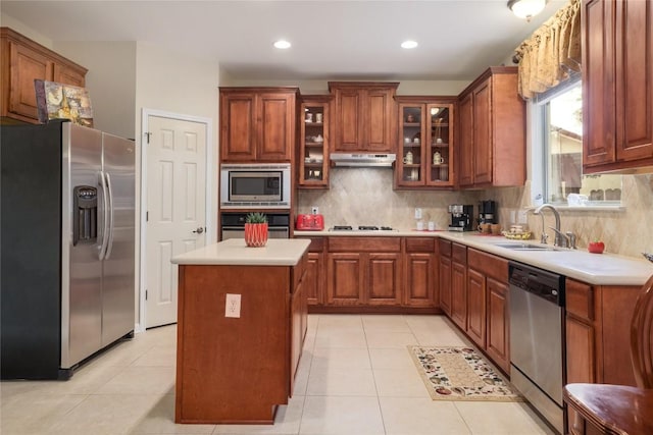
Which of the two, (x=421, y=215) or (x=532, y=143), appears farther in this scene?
(x=421, y=215)

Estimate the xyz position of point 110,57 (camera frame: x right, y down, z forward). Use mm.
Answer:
(-2091, -1552, 3760)

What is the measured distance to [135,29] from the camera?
3.49 m

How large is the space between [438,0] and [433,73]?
5.48ft

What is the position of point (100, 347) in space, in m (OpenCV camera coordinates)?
(-1.74, 1.00, 2.98)

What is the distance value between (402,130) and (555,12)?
6.09 feet

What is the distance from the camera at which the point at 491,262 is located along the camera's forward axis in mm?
2754

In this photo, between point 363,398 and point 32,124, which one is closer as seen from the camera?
point 363,398

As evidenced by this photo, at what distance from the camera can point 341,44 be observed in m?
3.75

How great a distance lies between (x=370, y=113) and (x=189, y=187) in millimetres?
2192

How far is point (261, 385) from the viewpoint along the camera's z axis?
2053 mm

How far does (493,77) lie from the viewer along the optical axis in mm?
3566

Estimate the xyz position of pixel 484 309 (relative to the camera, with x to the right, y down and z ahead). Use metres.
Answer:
(1.18, 0.69, 2.90)

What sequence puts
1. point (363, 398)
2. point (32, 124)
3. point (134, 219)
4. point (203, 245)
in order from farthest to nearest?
1. point (203, 245)
2. point (134, 219)
3. point (32, 124)
4. point (363, 398)

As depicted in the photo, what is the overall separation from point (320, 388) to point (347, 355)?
25.0 inches

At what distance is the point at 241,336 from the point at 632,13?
250 centimetres

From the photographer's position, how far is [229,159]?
429cm

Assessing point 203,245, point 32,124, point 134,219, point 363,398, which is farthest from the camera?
point 203,245

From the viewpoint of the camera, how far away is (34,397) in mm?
2367

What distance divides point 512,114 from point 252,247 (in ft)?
8.80

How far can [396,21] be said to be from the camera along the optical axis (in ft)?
10.8

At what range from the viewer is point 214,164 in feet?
13.8

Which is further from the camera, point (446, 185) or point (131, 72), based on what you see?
point (446, 185)
